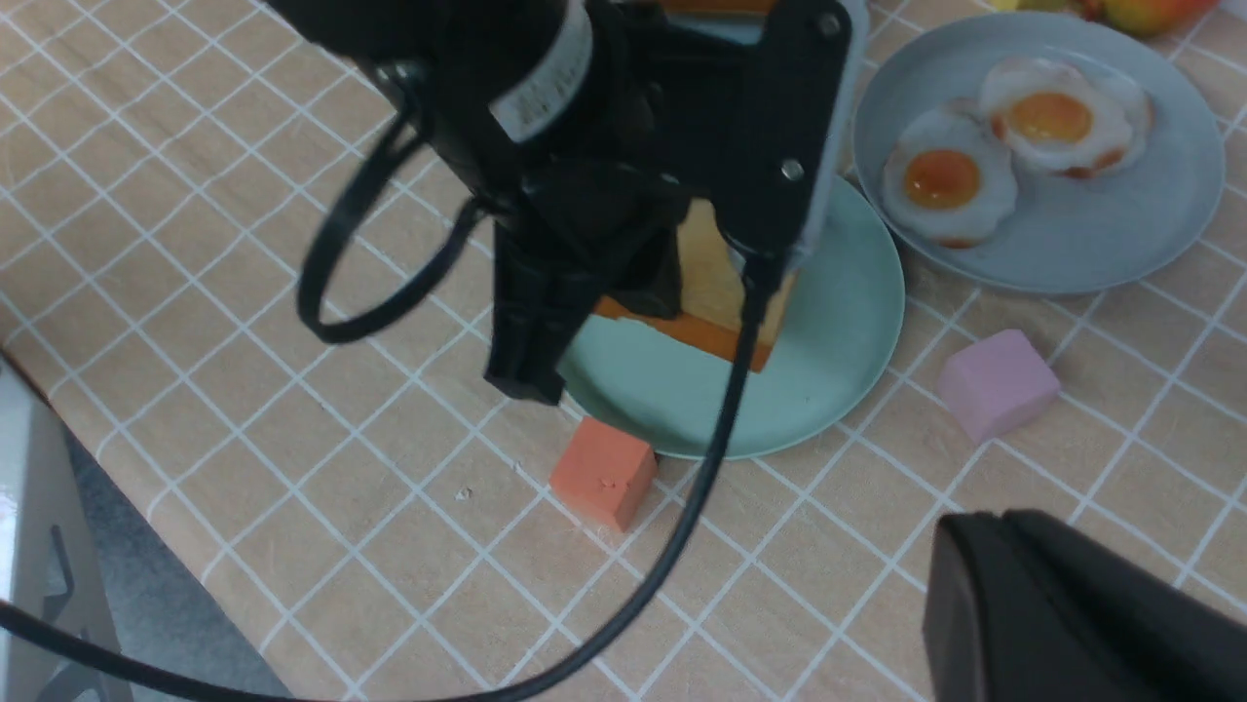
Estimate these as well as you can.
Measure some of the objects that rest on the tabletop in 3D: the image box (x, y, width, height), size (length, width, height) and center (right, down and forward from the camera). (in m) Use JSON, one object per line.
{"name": "pink block", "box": [937, 330, 123, 115], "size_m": [0.040, 0.039, 0.034], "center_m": [0.171, 0.020, 0.407]}

